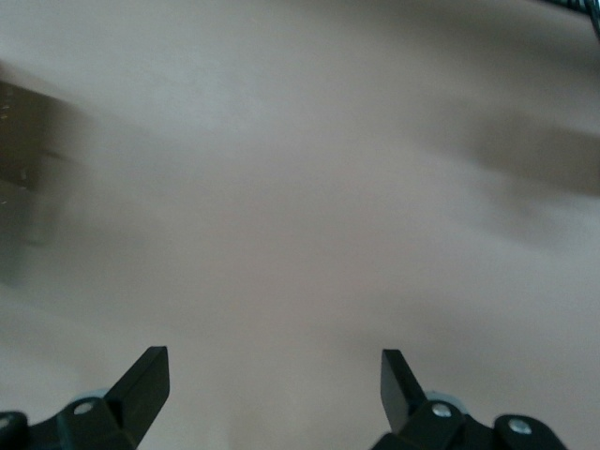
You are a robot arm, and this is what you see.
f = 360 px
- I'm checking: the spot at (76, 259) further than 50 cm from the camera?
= Yes.
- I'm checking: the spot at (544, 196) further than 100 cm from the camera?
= No.
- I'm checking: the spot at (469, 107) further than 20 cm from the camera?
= Yes.
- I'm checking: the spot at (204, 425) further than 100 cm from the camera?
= No.
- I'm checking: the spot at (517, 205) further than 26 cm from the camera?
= Yes.
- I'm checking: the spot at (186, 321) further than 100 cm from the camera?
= No.
